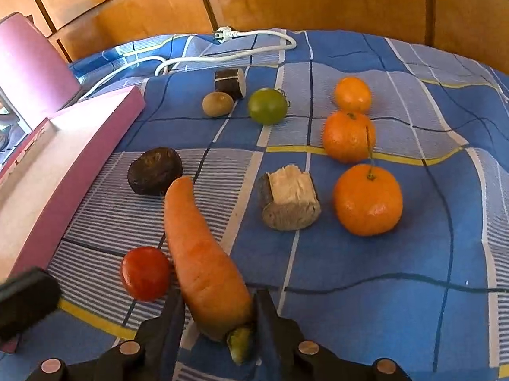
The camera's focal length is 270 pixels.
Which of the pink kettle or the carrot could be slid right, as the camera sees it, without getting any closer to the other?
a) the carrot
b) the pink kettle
a
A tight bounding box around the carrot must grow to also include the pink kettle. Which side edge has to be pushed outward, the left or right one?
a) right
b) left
b
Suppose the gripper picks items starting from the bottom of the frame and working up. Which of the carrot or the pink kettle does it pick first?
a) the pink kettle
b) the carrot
b
